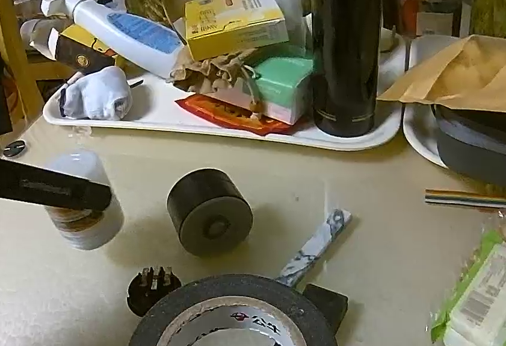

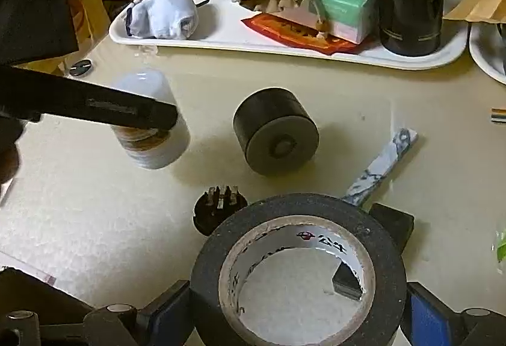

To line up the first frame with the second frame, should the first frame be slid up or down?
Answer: Up
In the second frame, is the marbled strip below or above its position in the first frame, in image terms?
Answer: Above
